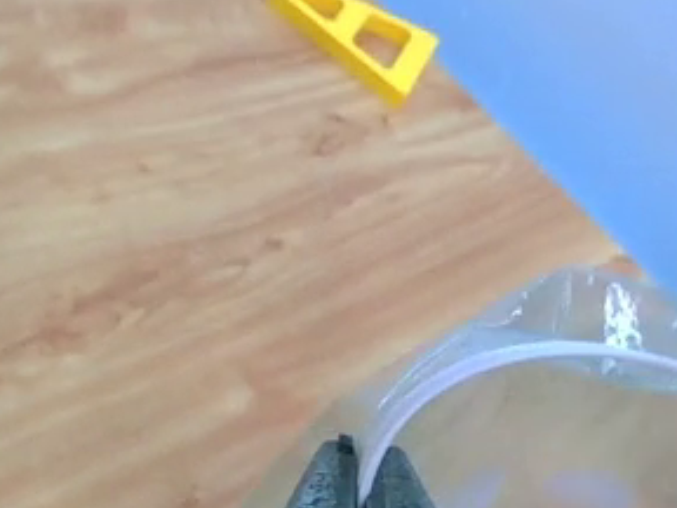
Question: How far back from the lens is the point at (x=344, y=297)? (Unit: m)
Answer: 0.579 meters

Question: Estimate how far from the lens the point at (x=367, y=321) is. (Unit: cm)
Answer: 57.4 centimeters

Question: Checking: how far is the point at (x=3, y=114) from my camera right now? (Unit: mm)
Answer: 566 millimeters

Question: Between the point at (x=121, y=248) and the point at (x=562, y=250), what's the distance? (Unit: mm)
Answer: 316 millimeters

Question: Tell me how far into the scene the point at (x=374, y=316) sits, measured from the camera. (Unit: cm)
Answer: 57.9 centimeters

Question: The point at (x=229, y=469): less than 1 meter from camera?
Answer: yes

